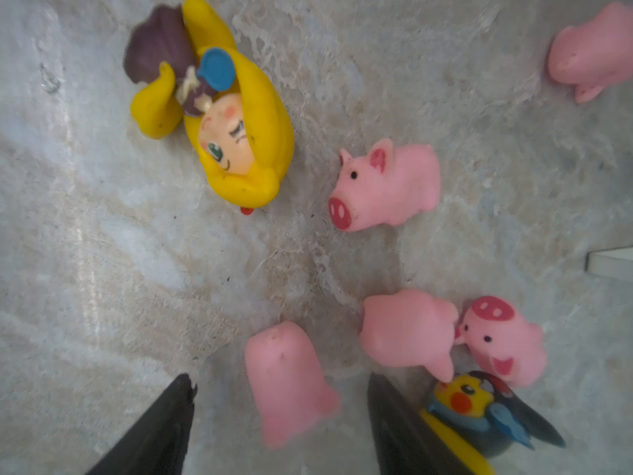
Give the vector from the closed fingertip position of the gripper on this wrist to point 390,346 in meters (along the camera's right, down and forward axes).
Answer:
(0.042, -0.007, 0.024)

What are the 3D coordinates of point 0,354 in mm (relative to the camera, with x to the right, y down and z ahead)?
(-117, 41, 84)

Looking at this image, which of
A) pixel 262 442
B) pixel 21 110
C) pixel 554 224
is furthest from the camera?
pixel 554 224

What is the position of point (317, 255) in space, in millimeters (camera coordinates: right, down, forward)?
(0, 8, 126)

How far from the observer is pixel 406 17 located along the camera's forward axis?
126 millimetres

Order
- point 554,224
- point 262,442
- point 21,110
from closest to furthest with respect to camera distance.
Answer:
point 21,110 < point 262,442 < point 554,224

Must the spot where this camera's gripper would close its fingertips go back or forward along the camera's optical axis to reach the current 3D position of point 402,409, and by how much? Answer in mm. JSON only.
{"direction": "back", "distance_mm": 17}

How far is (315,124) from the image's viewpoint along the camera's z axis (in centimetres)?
11.7

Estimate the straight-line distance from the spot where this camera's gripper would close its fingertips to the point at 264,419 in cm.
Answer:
2.1

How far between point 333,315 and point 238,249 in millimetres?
56

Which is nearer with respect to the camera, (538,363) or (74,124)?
(74,124)

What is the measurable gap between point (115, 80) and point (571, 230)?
0.25 metres

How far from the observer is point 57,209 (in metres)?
0.09

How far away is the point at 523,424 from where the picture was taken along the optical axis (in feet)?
0.41

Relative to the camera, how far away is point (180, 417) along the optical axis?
3.06 inches

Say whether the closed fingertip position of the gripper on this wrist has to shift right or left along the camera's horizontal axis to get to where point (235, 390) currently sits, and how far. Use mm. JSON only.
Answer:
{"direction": "left", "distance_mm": 27}

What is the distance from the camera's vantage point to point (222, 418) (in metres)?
0.12

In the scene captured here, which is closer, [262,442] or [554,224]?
[262,442]

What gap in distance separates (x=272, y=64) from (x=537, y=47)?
0.14 meters

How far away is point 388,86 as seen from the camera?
12.8 cm

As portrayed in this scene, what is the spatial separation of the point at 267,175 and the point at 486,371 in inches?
5.59

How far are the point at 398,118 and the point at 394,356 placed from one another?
0.10 m

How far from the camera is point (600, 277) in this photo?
20.4 centimetres

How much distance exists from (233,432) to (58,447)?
7.0cm

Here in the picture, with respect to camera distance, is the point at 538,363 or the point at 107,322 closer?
the point at 107,322

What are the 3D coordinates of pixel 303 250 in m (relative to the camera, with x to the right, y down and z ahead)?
(-0.007, 0.006, 0.123)

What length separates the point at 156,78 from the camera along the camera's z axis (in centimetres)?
7.3
